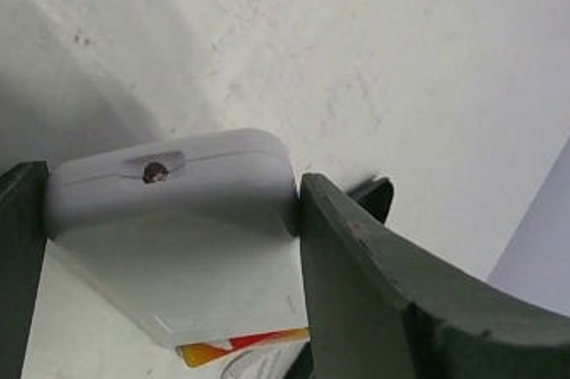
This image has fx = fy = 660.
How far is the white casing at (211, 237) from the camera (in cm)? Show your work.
Real span: about 5.1 cm
Edges: (64, 261), (293, 224)
Span in pixels = sqrt((293 - 64)^2 + (261 - 224)^2) = 232 px
Distance = focal length * real span / span in pixels = 660 * 5.1 / 232 = 14.5 cm
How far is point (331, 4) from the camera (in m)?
0.229
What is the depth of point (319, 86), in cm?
24.7
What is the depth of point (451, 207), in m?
0.488
